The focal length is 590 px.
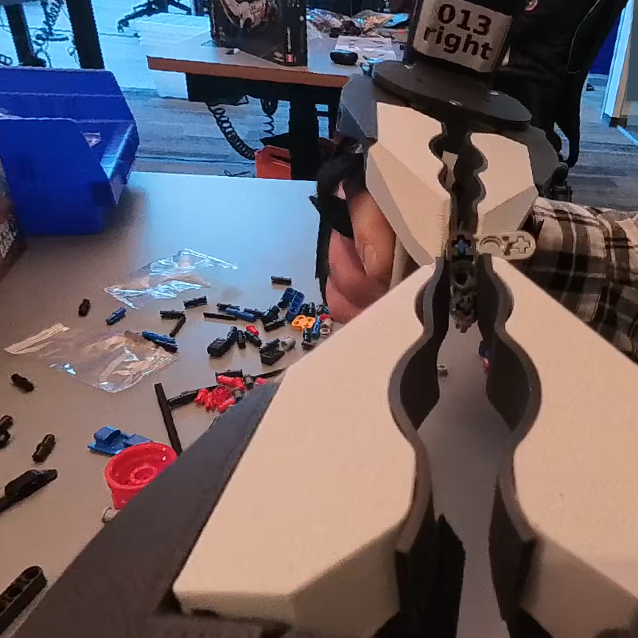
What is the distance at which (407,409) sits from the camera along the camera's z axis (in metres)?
0.092

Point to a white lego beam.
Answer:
(507, 245)

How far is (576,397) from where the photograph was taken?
83mm

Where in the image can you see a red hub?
[136,469]

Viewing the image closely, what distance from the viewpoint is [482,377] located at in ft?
1.274

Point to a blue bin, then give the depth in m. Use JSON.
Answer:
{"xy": [60, 148], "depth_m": 0.547}

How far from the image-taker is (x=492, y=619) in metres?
0.242

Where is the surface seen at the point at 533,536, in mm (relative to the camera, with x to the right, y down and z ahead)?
(26, 26, 66)

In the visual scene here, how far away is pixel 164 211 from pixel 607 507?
61.4 centimetres

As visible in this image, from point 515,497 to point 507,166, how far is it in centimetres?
16.3

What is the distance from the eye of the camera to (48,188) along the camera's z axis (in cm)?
56.6

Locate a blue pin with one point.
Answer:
[460, 247]

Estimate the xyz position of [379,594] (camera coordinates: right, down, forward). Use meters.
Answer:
(0.008, 0.032, 0.069)

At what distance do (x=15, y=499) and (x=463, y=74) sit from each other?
0.292 metres

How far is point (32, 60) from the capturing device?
3.877 m

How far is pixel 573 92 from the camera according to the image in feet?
6.266

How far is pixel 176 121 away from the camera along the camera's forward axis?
11.951 feet
